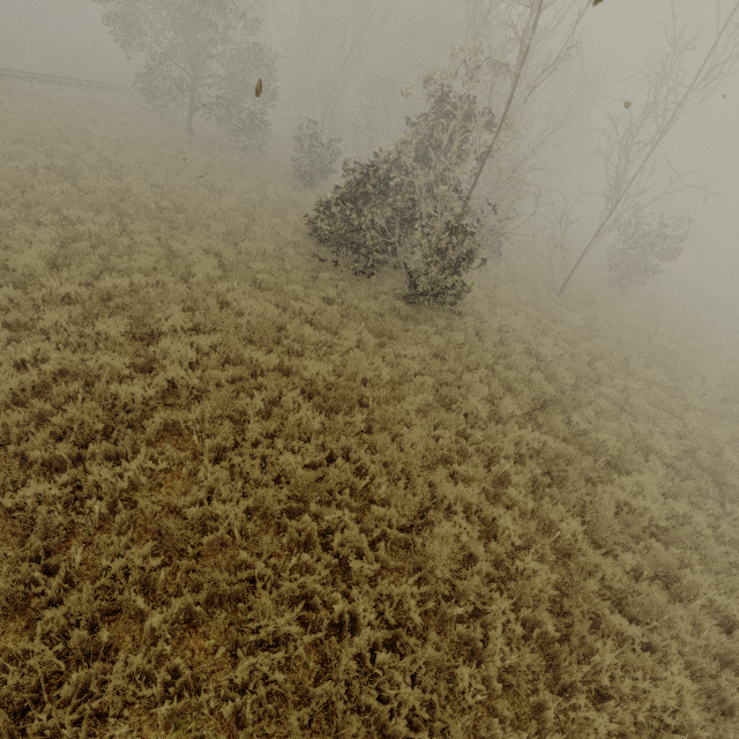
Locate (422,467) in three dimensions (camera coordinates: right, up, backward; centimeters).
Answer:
(97, -179, -679)

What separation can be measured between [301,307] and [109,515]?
6.83 metres

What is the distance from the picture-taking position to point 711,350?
17.2 metres

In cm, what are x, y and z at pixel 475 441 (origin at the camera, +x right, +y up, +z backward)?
(219, -149, -765)

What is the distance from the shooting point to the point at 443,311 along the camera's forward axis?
11680 millimetres

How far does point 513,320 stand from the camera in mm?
12961

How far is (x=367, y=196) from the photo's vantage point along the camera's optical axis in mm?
12086

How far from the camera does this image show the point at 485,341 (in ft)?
38.3

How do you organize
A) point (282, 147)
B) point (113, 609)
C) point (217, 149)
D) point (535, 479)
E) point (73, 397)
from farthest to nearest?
point (282, 147)
point (217, 149)
point (535, 479)
point (73, 397)
point (113, 609)

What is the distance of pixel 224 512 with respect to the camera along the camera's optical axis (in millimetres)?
4891

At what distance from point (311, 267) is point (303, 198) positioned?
28.5ft

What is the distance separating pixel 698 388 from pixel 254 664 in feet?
50.7

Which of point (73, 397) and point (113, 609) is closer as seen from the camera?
point (113, 609)

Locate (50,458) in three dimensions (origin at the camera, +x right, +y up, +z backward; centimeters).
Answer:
(-424, -119, -491)

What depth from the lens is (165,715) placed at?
10.8 ft

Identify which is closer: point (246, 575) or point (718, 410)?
point (246, 575)

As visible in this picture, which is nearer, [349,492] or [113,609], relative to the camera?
[113,609]

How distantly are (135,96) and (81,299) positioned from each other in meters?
33.5

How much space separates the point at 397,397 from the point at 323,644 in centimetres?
469

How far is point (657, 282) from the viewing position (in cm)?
2827

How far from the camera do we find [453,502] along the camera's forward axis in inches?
225

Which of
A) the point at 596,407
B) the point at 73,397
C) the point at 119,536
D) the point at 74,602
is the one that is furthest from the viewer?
the point at 596,407
